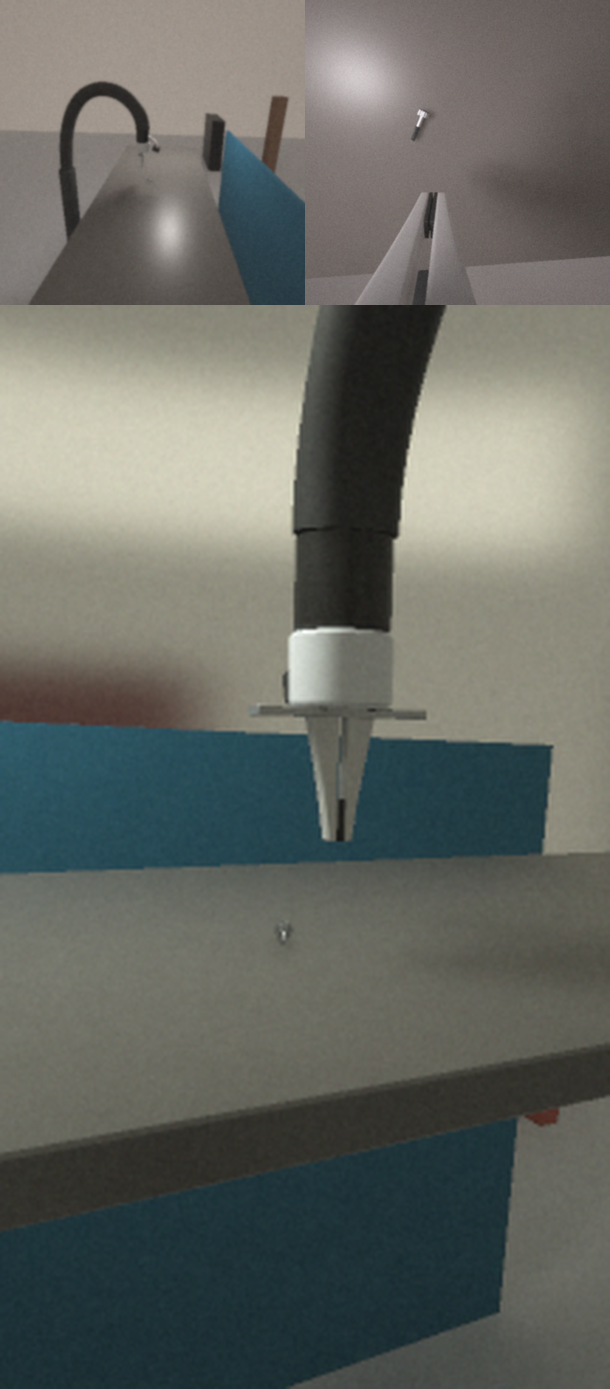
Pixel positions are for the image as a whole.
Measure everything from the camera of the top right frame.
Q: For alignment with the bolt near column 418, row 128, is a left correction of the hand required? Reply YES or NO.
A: YES
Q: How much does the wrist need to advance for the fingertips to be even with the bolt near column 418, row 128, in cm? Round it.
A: I'd say 7 cm.
